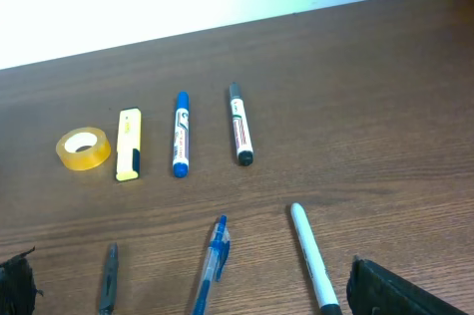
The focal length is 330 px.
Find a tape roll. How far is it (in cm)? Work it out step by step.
Pixel: (80, 158)
Endpoints: (61, 159), (106, 137)
Size in pixels = sqrt((106 - 61)^2 + (159 - 137)^2) = 50 px
Real size: about 5.3 cm
Distance = focal length * real size / size in pixels = 330 * 5.3 / 50 = 35.0 cm
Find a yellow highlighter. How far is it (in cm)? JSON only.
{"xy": [129, 138], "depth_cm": 35.9}
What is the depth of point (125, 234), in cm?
28.2
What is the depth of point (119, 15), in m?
0.556
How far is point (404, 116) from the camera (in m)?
0.344
